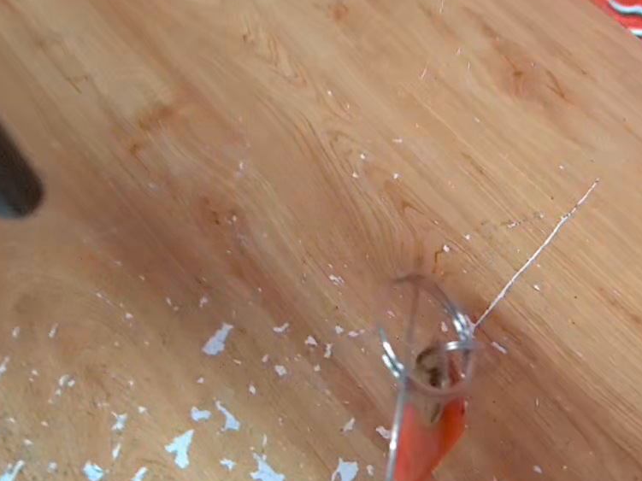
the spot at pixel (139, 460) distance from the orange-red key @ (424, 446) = 13.7 centimetres
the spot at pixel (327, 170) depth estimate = 40.1 centimetres
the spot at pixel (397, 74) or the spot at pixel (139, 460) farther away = the spot at pixel (397, 74)
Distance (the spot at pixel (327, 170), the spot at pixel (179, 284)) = 12.3 centimetres
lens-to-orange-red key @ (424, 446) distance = 28.9 centimetres
